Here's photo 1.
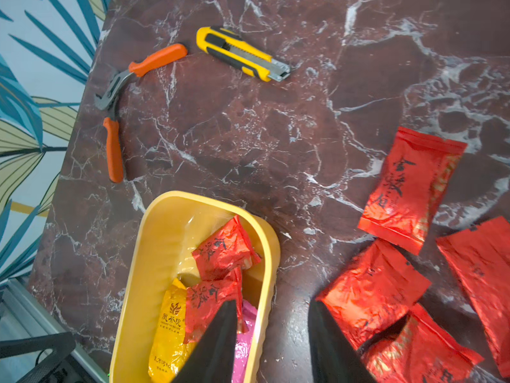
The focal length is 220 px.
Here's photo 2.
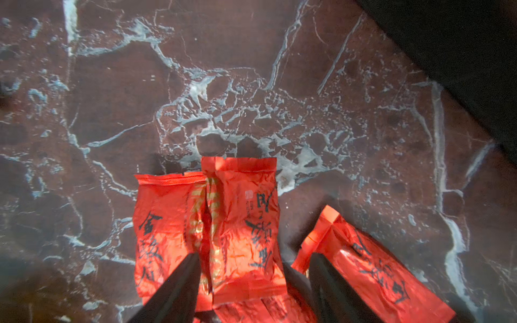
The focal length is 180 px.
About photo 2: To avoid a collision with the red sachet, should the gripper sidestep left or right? Left.
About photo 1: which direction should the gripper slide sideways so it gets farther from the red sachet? Left.
